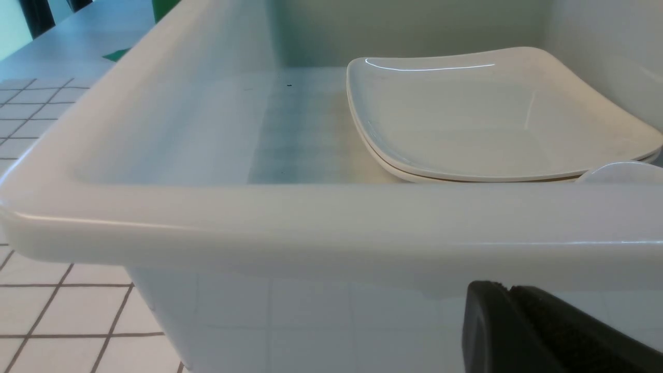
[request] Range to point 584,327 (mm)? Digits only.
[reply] 75
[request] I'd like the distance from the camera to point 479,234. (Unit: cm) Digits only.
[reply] 12.4
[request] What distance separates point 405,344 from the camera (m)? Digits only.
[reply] 0.180
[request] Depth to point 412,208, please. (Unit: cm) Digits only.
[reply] 13.3
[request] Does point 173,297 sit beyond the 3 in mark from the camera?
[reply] yes
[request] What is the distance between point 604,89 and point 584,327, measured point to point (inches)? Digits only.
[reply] 18.0
